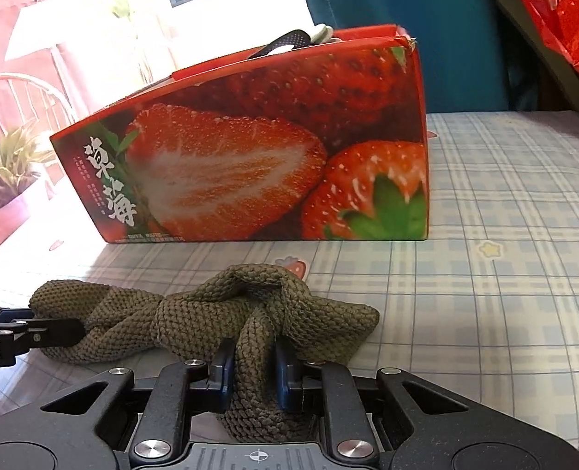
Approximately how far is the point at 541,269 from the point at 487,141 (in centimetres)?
21.1

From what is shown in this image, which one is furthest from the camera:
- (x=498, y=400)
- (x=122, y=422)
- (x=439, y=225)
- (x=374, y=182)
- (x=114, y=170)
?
(x=114, y=170)

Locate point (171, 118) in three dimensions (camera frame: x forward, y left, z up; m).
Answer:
(0.214, 0.077, 0.080)

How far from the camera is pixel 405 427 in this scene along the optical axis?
6.2 cm

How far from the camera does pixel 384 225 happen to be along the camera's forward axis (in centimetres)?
22.1

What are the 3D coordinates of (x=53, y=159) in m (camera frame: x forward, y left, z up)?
(0.586, 0.483, 0.172)

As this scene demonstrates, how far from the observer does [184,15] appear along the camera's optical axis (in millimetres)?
1699

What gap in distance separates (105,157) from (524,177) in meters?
0.363

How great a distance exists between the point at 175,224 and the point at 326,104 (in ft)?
0.530

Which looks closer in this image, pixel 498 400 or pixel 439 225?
pixel 498 400

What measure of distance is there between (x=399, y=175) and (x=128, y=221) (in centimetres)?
23.3

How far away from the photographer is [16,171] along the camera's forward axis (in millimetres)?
502

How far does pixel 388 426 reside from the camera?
0.071 meters

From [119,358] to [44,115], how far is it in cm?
64.0

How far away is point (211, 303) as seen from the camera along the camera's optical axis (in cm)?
15.8

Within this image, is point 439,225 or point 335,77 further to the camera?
point 439,225

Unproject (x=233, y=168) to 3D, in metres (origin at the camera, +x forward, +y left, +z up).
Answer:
(0.226, 0.037, 0.045)

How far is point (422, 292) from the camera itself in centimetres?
18.5

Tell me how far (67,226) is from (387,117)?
1.416 ft

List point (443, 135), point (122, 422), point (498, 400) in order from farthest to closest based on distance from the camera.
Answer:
point (443, 135) > point (498, 400) > point (122, 422)

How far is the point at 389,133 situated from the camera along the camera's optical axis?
18.3cm

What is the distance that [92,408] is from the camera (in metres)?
0.059

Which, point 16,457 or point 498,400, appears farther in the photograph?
point 498,400
